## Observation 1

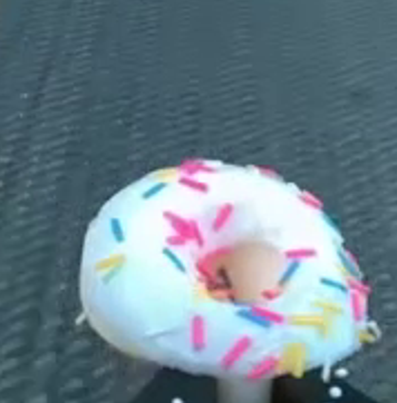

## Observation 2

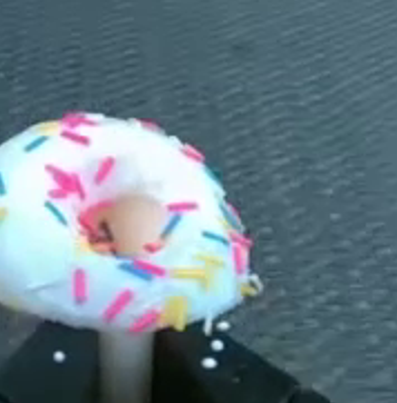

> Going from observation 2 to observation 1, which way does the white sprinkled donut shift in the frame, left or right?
Right.
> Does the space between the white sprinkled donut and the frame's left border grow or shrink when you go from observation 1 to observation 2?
Shrink.
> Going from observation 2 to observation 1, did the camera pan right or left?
Left.
